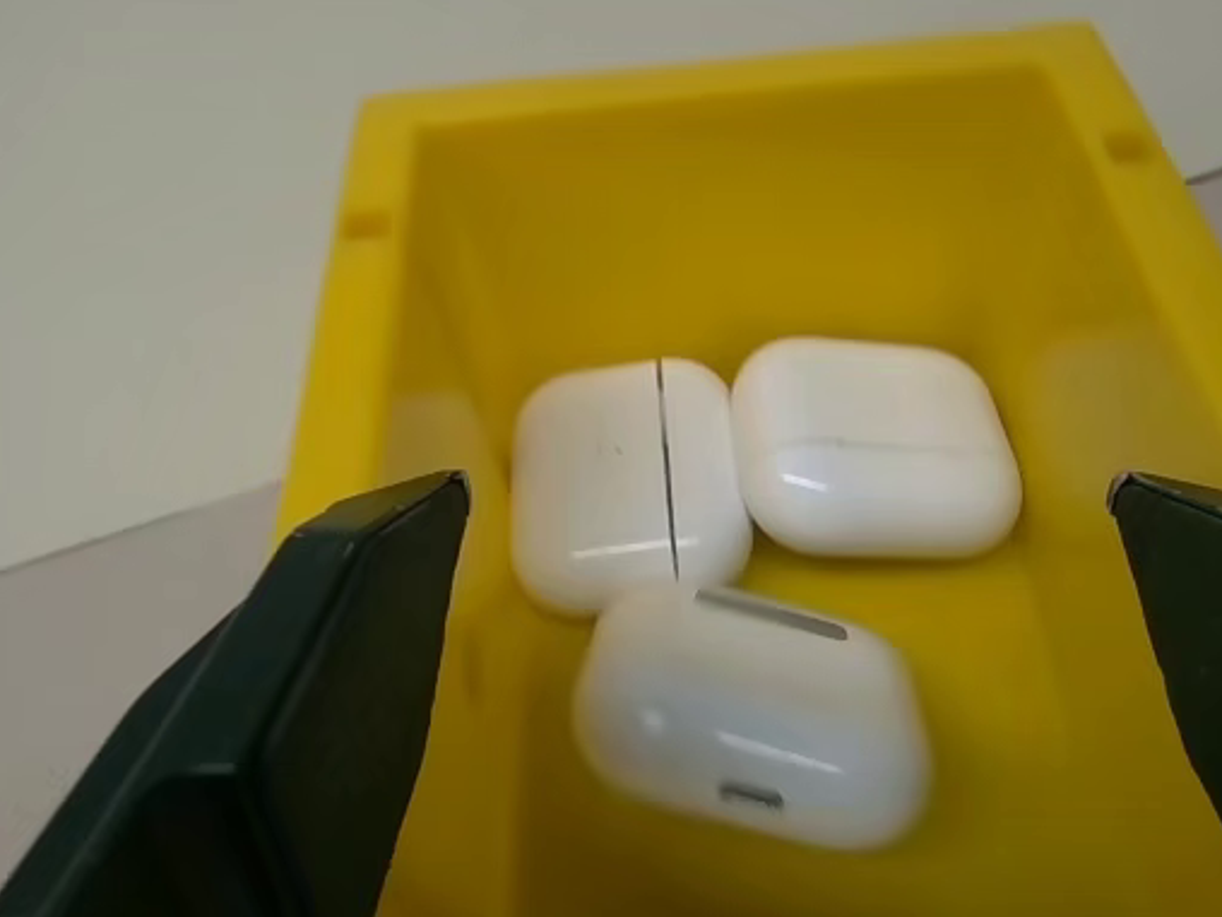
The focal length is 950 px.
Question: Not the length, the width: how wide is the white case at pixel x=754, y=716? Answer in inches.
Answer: 1.3

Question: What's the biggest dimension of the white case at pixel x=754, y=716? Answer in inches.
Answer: 2.1

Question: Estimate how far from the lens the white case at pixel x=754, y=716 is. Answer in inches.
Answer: 5.3

